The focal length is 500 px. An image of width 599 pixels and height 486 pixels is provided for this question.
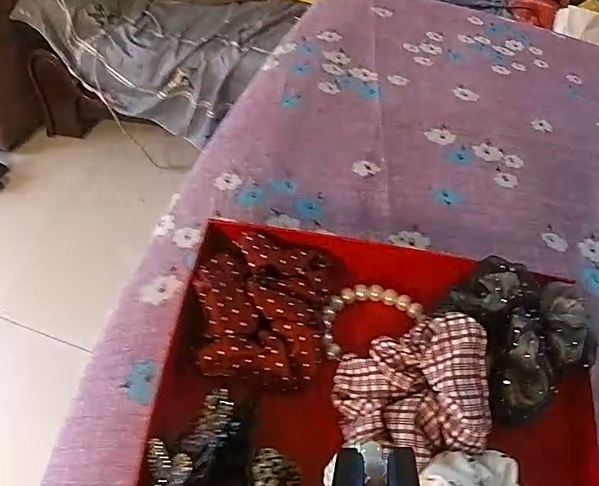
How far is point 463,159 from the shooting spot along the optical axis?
1.332 ft

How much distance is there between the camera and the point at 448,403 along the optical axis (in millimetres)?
220

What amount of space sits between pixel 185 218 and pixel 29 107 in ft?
5.245

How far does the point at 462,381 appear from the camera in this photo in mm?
218

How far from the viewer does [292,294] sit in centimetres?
27.6

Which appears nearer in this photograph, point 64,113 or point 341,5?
point 341,5

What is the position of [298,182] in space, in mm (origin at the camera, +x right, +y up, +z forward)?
(-1, 45, 376)

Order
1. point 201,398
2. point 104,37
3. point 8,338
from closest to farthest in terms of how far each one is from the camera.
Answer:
point 201,398 < point 8,338 < point 104,37

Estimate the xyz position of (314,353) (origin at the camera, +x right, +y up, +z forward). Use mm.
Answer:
(7, -58, 260)

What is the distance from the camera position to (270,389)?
262 mm

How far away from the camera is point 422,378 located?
0.232 metres

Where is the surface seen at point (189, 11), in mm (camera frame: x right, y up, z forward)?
(-333, 678, 1336)

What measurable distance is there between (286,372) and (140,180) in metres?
1.360

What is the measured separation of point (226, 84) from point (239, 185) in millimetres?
974

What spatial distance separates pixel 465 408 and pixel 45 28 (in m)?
1.589

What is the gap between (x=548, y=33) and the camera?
1.951 feet

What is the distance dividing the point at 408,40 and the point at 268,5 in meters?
0.939

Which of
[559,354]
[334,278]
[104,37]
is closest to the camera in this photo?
[559,354]

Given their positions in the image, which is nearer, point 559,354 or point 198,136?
point 559,354

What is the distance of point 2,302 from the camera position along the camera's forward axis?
123.0 centimetres

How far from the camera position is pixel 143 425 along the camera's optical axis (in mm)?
252

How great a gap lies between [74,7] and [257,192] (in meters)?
1.314
